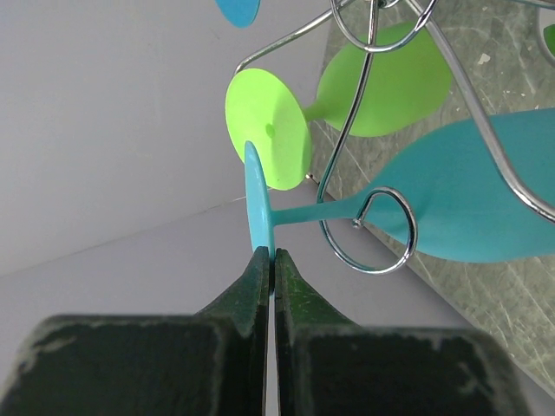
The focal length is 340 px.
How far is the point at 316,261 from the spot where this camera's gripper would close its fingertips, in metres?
0.467

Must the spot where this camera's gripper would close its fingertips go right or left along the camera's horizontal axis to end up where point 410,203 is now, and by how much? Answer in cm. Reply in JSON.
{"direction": "right", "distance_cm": 6.1}

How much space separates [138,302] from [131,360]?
527 millimetres

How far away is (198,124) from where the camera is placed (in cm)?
55.2

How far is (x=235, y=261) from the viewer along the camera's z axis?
23.04 inches

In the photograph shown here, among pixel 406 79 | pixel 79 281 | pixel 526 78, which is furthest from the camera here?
pixel 79 281

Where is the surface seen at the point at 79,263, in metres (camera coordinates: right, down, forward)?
(-0.319, 0.087, 0.544)

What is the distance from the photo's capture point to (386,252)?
0.634 m

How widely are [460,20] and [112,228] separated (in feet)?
1.925

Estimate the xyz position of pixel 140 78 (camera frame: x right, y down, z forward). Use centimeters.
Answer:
(-18.6, -18.0, 45.9)

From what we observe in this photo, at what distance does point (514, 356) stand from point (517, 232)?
431 mm

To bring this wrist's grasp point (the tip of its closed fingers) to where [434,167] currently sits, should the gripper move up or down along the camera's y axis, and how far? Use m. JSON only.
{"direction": "up", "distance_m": 0.038}

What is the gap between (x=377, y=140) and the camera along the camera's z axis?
561 mm

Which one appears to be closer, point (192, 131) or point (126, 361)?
point (126, 361)

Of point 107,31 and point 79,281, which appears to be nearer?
point 107,31

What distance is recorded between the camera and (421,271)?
0.563m

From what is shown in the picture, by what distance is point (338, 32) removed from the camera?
562mm

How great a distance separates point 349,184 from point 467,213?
50.7cm

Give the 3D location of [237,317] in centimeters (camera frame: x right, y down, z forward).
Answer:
(-0.9, 2.4, 7.5)

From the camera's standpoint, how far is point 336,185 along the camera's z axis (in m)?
0.684

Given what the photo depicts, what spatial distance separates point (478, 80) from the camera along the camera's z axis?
406 millimetres

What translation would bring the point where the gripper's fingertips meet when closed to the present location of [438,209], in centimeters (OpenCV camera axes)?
(7.2, -1.9, 0.4)

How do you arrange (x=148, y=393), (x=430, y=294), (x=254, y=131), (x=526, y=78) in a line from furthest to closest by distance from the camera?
1. (x=430, y=294)
2. (x=526, y=78)
3. (x=254, y=131)
4. (x=148, y=393)

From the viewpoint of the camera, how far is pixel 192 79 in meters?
0.502

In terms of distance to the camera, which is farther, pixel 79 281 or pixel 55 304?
pixel 79 281

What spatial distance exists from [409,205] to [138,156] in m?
0.470

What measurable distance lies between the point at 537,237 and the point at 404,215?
60 millimetres
